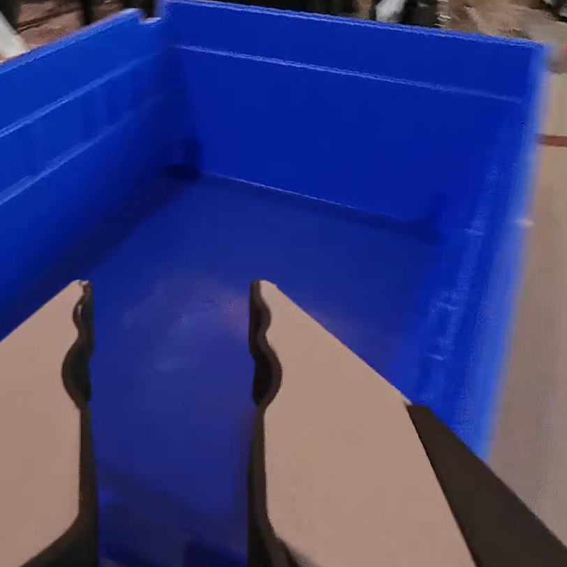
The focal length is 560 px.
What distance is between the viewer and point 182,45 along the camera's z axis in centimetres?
35.2

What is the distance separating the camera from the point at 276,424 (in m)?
0.088

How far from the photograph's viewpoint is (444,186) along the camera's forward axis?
13.67 inches

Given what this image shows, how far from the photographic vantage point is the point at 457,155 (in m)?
0.338

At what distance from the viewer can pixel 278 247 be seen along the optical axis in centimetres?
33.0

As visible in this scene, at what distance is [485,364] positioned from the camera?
0.134m

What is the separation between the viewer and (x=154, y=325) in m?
0.265

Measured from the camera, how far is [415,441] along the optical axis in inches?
3.52

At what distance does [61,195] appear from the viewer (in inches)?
11.20
